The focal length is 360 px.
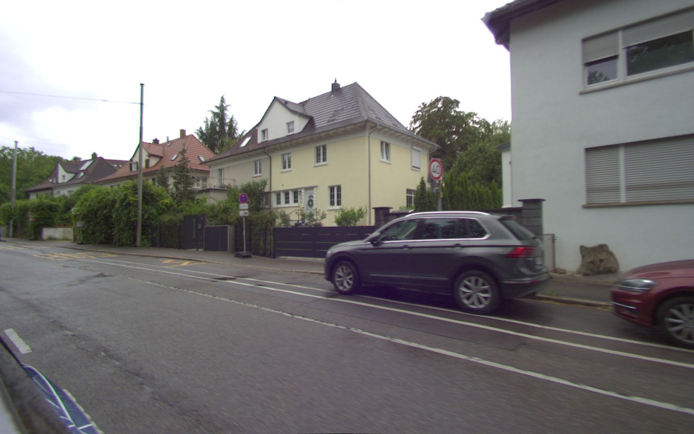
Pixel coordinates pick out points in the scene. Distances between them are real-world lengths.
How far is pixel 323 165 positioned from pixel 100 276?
15.8 m

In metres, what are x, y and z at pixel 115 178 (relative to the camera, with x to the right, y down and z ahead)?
(-29.90, -4.78, 47.59)

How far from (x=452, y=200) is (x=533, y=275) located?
35.1ft

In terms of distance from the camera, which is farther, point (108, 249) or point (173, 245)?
point (108, 249)

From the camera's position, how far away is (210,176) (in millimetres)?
34288

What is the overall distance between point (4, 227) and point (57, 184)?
533 inches

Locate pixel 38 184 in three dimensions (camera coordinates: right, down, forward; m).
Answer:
(-55.34, -5.59, 65.75)

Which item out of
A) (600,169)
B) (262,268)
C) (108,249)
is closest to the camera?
(600,169)

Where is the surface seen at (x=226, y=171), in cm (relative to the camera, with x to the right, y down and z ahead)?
(-1035, -390, 3243)

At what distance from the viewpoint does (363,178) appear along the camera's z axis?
22.2 m

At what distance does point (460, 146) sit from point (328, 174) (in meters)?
42.2

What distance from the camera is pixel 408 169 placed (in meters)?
25.9

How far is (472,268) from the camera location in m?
5.77

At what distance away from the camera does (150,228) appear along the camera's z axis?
21.2m

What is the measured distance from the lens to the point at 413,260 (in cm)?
642

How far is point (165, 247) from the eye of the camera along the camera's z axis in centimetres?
2068

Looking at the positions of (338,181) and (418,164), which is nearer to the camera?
(338,181)

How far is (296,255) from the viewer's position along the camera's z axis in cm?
1405

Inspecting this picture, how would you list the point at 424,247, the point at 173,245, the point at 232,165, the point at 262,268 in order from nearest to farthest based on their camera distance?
the point at 424,247, the point at 262,268, the point at 173,245, the point at 232,165

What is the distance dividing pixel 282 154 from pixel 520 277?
23.7 m

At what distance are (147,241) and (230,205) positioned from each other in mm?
5846

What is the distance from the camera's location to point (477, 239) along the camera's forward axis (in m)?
5.87

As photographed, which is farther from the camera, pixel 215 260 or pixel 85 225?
pixel 85 225
